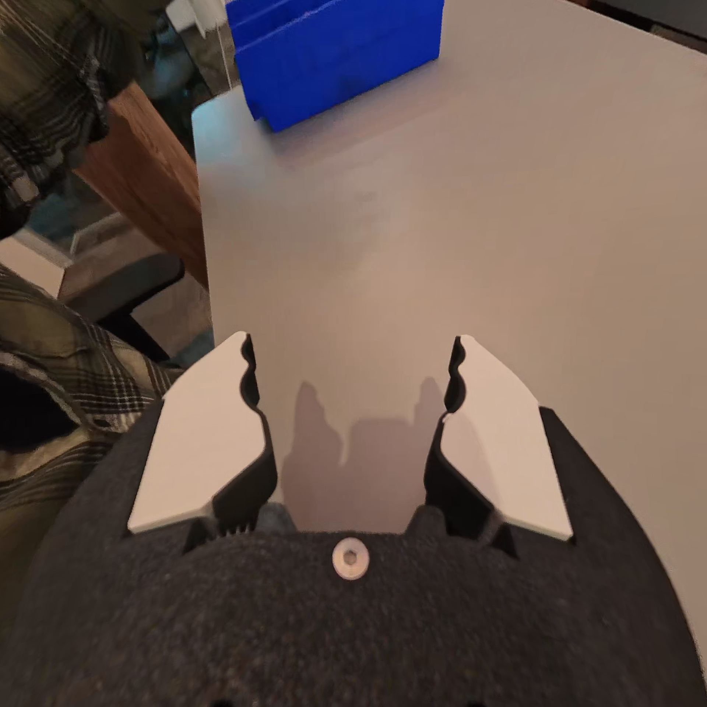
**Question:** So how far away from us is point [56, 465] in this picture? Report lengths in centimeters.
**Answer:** 20.9 centimeters

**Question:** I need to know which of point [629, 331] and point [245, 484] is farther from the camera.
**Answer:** point [629, 331]

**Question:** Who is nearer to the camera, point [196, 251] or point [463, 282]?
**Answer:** point [463, 282]

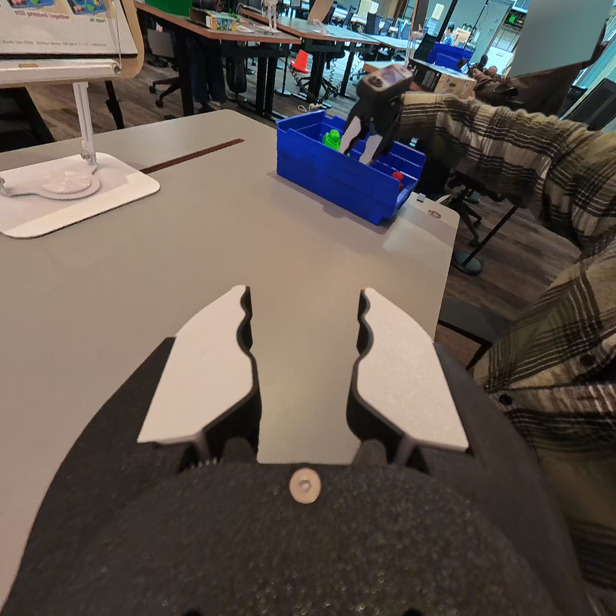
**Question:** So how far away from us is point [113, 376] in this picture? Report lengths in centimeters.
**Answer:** 25.6 centimeters

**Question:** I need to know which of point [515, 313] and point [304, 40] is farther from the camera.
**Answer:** point [304, 40]

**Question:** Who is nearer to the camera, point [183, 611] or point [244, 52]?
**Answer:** point [183, 611]

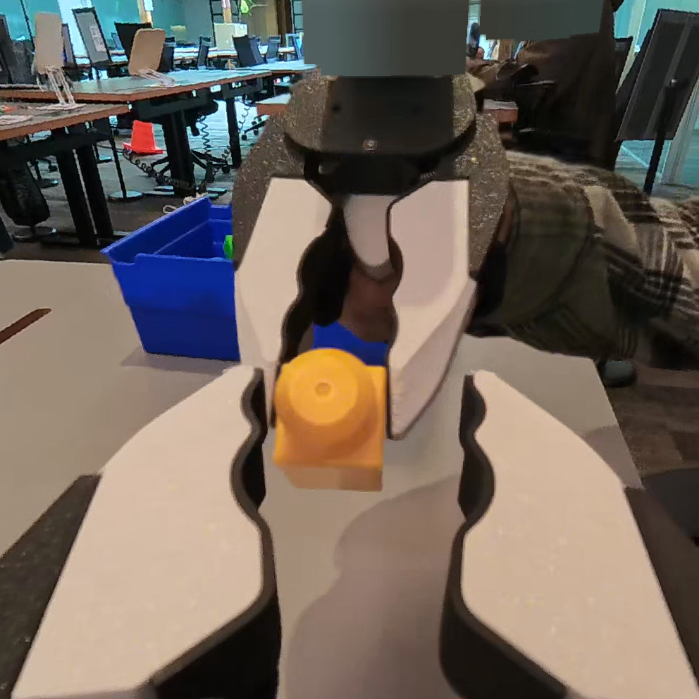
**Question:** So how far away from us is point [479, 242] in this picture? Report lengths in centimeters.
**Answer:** 19.1 centimeters

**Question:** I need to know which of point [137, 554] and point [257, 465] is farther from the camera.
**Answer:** point [257, 465]

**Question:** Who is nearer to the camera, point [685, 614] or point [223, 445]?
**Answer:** point [685, 614]

